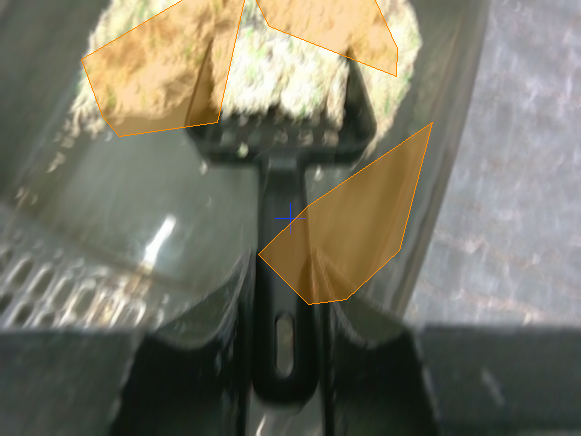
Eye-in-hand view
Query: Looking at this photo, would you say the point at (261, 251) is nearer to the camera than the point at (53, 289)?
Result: Yes.
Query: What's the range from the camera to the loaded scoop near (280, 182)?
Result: 15.6 cm.
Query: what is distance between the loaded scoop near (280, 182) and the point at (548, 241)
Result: 23.9 cm.
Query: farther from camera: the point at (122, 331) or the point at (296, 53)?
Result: The point at (296, 53).
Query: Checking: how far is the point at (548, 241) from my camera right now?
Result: 27.3 cm.
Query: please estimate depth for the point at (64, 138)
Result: 23.9 cm.
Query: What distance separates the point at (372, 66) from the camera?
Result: 27.7 cm.
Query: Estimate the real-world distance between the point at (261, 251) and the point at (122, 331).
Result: 10.4 cm.
